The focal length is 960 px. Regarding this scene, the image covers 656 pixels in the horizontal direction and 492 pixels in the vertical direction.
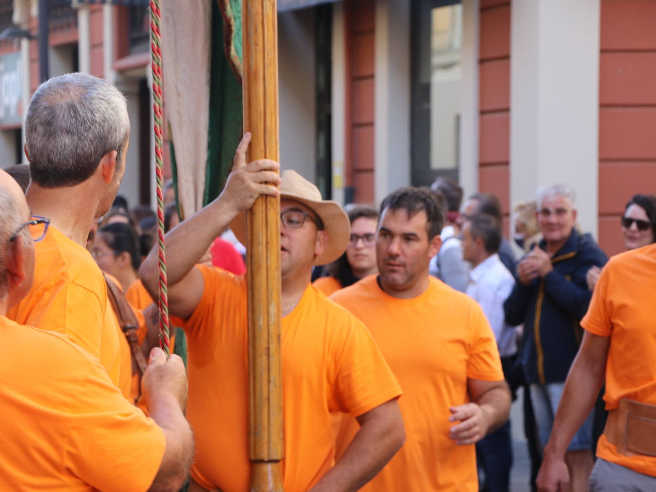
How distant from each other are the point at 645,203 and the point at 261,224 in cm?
336

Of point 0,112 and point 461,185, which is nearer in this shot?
point 461,185

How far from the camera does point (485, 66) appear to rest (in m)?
8.53

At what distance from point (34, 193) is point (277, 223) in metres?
0.70

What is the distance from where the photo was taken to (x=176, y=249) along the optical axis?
296 cm

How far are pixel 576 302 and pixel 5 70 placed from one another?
1505 centimetres

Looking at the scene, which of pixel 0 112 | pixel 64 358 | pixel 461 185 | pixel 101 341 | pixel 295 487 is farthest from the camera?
pixel 0 112

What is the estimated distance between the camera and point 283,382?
3.09 meters

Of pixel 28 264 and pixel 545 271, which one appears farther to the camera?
pixel 545 271

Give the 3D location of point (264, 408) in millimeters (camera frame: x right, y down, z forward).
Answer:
(-178, 452, 2677)

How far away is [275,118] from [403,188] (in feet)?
5.29

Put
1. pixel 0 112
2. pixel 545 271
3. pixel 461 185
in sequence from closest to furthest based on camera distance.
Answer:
pixel 545 271, pixel 461 185, pixel 0 112

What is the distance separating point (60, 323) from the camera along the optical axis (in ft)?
6.86

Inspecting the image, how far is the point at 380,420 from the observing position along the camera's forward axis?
312 centimetres

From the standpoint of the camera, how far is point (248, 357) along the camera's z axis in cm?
277

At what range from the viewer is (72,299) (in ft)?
6.99

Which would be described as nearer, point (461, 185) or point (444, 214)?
point (444, 214)

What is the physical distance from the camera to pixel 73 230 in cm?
233

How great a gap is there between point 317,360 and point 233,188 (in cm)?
70

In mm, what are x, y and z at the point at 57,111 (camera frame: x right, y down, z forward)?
(-639, -319, 2271)

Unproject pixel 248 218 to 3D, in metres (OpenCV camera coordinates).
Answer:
(-0.23, -0.08, 2.74)

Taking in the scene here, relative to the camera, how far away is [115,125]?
231 cm

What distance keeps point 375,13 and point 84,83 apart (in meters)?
7.60
